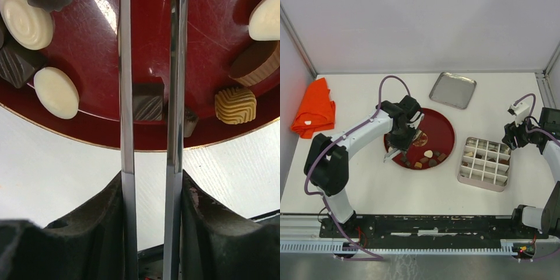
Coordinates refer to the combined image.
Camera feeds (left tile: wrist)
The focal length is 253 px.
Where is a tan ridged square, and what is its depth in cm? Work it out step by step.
Location: (236, 105)
Edges: (215, 105), (256, 105)
Span in the image = 256 - 215 = 41 px
True span ≈ 2.9 cm
Distance from the camera = focal length · true span / span in the image = 253 · 2.9 / 41 = 17.9 cm
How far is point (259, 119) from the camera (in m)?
0.194
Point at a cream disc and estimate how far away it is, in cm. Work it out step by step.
Location: (56, 93)
Edges: (40, 70), (74, 116)
Span in the image = √((74 - 40)² + (116 - 70)²) = 57 px
True span ≈ 3.8 cm
Distance from the camera = focal length · true span / span in the image = 253 · 3.8 / 57 = 16.9 cm
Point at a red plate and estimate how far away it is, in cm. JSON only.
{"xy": [209, 35], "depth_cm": 17.0}
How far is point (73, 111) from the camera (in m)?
0.186
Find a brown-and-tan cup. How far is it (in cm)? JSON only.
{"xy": [255, 60], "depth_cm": 16.5}
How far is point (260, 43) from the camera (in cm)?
16.8
